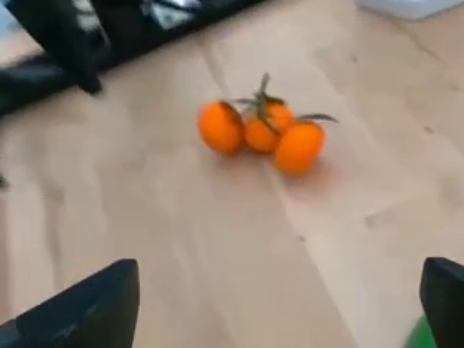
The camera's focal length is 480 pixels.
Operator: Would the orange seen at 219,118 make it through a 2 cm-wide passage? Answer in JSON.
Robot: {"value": false}
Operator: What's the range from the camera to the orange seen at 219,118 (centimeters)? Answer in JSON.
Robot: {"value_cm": 39.9}
